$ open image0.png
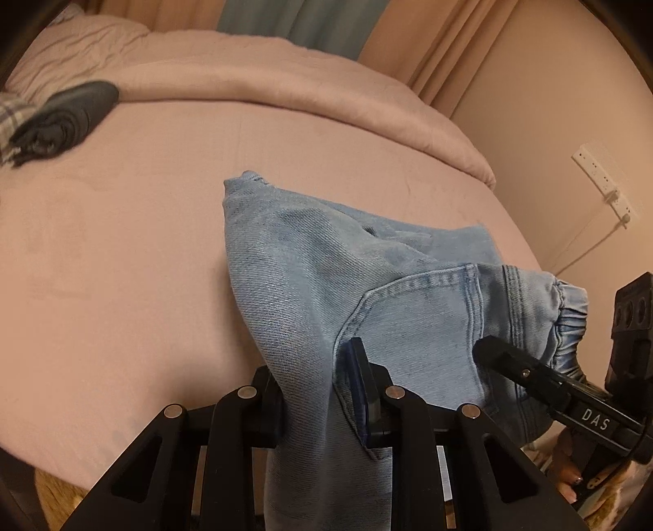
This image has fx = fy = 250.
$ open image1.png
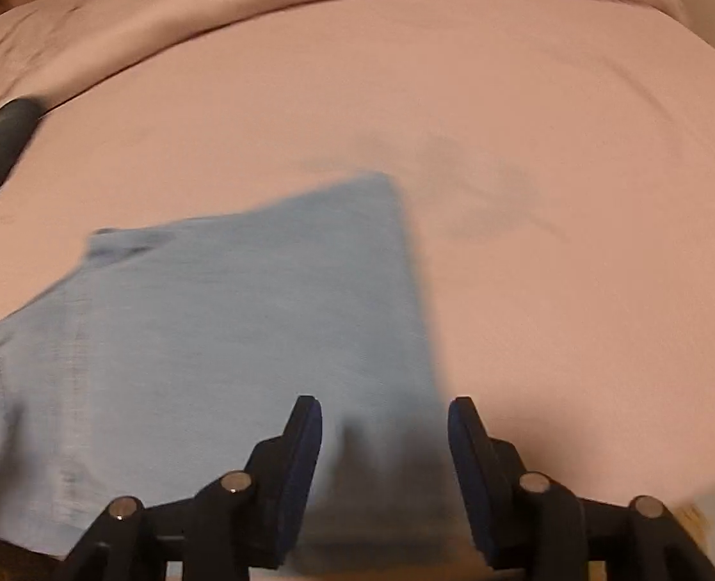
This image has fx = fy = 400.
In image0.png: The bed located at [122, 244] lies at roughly nineteen centimetres from the camera.
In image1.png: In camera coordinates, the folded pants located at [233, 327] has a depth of twenty centimetres.
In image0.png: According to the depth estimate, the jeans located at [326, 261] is thirteen centimetres from the camera.
